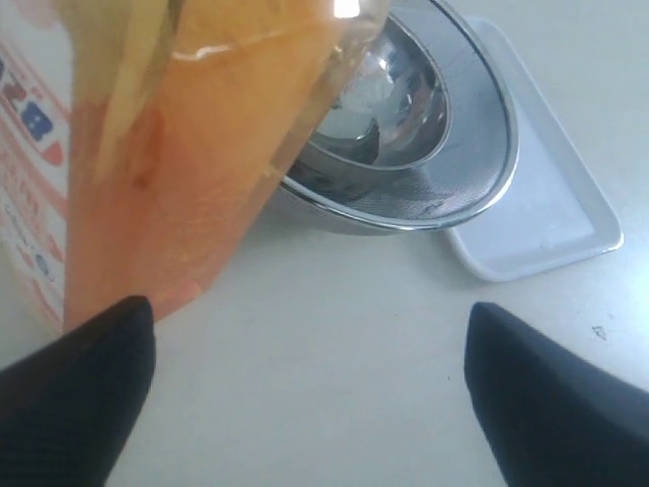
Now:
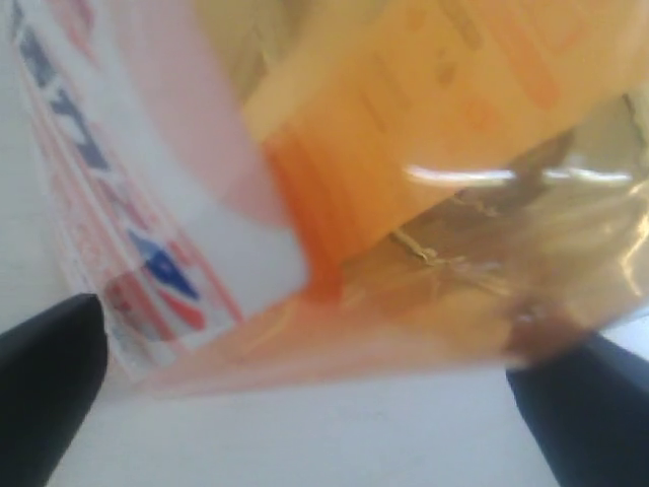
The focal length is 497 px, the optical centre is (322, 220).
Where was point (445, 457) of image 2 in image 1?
[364, 395]
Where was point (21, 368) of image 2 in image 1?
on the gripper
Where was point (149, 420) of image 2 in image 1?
hidden
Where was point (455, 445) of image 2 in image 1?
[373, 386]
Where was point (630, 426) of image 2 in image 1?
on the gripper
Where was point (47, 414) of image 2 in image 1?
on the gripper
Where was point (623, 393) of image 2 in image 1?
on the gripper
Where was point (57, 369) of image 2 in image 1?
on the gripper
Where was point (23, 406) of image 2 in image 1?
on the gripper
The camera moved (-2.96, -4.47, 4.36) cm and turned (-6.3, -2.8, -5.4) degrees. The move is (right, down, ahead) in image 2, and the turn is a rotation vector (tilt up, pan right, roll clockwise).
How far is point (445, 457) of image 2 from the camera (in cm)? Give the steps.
Match in image 1: (364, 395)
Lens distortion: small
Without the rotation = (364, 395) rotated by (6.3, 2.8, 5.4) degrees = (373, 340)
Shift in y = 340 − 457 = -117 px
Pixels from centre = 340 − 220 = 120 px
Depth = (focal length × move down − pixels from centre × move ahead) ÷ shift = (497 × (-4.47) − 120 × 4.36) ÷ (-117) = (-2221.59 − 523.2) ÷ (-117) = -2744.79 ÷ (-117) = 23.5 cm
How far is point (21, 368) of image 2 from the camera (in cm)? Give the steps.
Match in image 1: it moves with the camera, so can't triangulate
Depth by eye ≈ 8.7 cm
